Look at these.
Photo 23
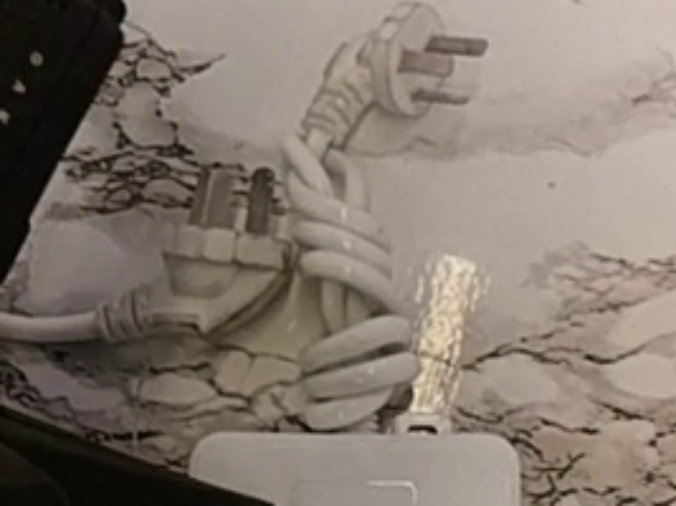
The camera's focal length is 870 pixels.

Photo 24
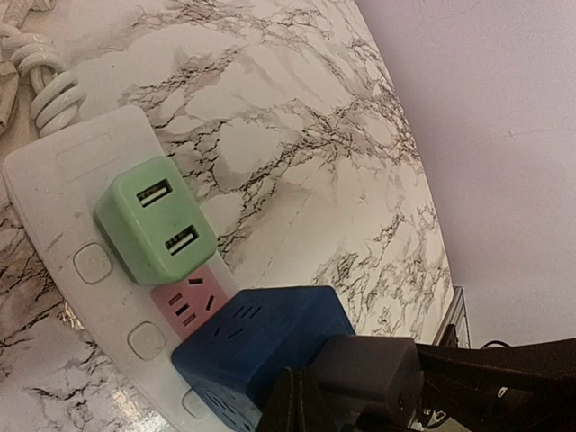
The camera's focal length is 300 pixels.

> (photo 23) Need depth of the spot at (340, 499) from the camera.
19.6 centimeters
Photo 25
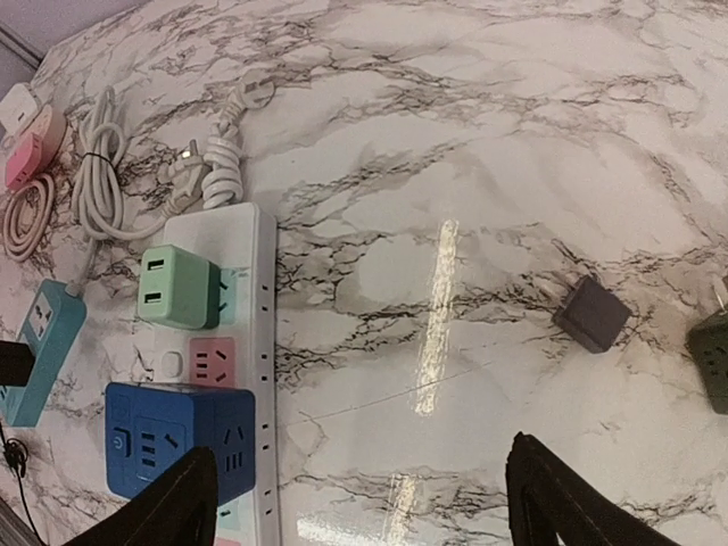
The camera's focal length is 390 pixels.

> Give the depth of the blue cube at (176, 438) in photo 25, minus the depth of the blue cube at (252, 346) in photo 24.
4.5 centimeters
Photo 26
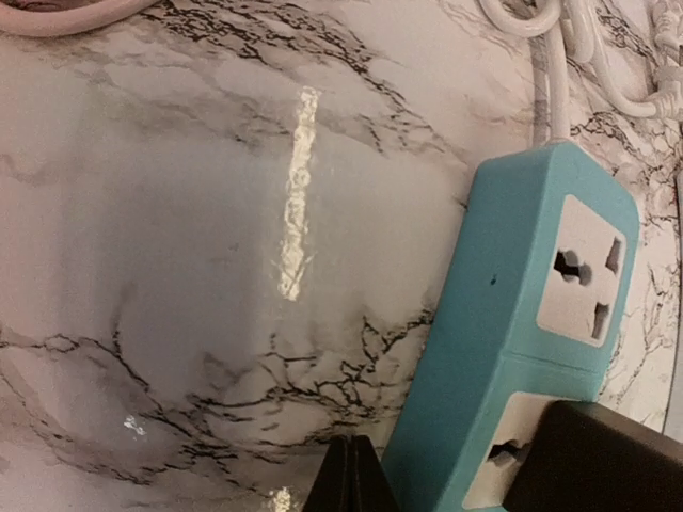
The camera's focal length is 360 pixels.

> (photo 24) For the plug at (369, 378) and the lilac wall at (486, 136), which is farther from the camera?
the lilac wall
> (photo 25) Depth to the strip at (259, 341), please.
22.3 centimeters
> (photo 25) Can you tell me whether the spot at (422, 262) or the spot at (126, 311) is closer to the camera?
the spot at (422, 262)
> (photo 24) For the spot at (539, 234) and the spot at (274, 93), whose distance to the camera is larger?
the spot at (539, 234)
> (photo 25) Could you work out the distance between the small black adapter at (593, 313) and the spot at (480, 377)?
7.2 centimeters
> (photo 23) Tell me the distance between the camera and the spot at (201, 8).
28.0 centimeters
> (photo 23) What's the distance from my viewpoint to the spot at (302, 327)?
24.2 centimeters
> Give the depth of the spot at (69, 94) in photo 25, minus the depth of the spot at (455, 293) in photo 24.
-13.8 centimeters
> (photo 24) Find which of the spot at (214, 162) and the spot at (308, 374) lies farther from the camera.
the spot at (214, 162)
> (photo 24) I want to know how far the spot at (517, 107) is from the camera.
40.5 centimeters
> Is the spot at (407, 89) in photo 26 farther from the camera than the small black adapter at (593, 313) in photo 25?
no
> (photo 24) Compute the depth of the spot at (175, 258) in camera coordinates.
9.3 centimeters
